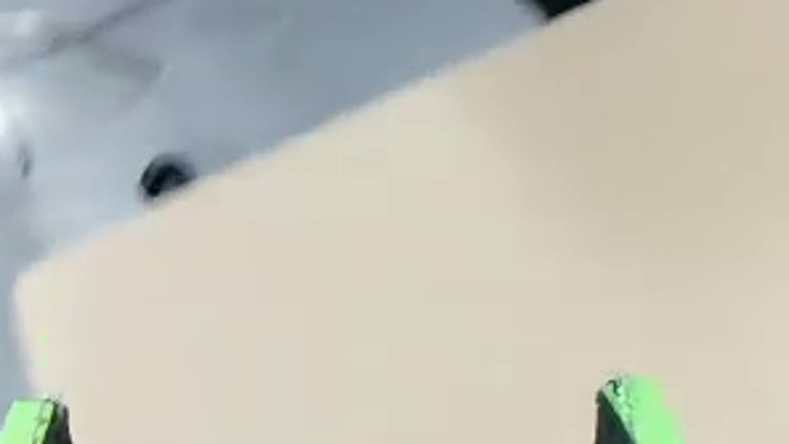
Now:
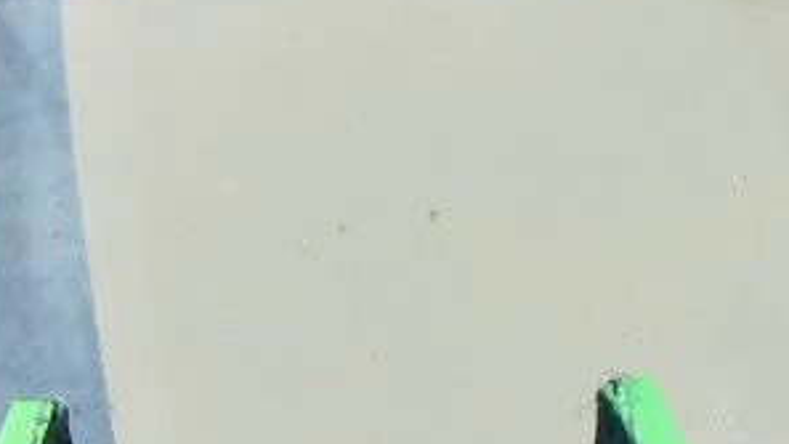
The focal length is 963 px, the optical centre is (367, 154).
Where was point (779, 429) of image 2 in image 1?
out of view
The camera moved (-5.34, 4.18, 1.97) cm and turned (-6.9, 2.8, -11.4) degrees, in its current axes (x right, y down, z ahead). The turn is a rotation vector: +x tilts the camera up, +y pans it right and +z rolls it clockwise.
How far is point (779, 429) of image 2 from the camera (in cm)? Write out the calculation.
In image 1: out of view, so can't triangulate
Depth ≈ 31.0 cm
